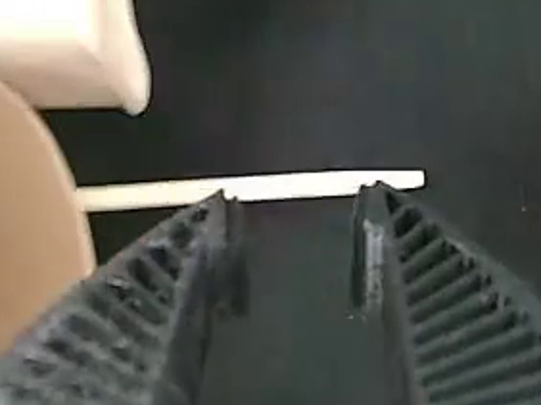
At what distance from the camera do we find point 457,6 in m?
0.224

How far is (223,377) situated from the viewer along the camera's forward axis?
214mm

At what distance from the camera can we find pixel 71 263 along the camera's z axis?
0.196 m

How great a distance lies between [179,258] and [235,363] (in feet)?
0.326

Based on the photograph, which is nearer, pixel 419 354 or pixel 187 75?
pixel 419 354

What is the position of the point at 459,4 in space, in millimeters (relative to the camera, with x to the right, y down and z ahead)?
(50, -52, 224)

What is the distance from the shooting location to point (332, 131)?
0.221 metres

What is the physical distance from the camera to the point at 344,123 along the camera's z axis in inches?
8.70

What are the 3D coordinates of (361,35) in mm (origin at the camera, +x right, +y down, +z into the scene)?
(24, -43, 223)

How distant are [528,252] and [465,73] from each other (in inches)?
1.89

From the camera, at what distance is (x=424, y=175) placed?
22.0 centimetres

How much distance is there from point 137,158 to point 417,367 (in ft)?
0.440

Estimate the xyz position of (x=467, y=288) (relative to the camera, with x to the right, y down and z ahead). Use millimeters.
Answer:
(25, 11, 111)

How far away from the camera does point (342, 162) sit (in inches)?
8.65

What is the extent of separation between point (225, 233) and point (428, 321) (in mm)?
35

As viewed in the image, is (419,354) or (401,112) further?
(401,112)

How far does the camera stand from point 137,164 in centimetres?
22.0

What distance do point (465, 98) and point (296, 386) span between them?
0.083 meters

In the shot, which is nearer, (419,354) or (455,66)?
(419,354)

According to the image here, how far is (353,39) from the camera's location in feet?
0.732
